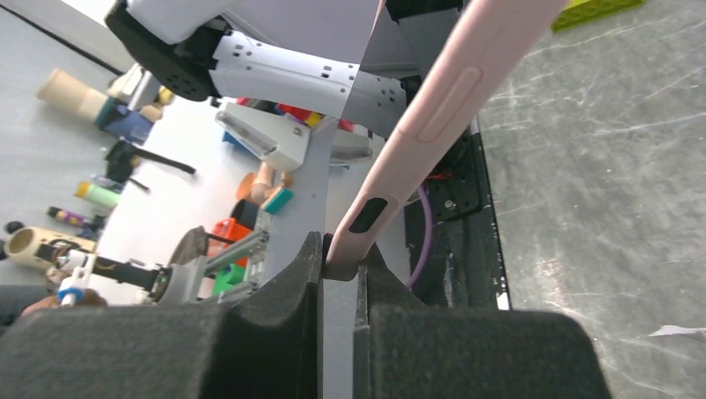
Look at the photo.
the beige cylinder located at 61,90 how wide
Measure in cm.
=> 22.6 centimetres
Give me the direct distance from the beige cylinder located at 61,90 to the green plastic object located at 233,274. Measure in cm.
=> 253.1 centimetres
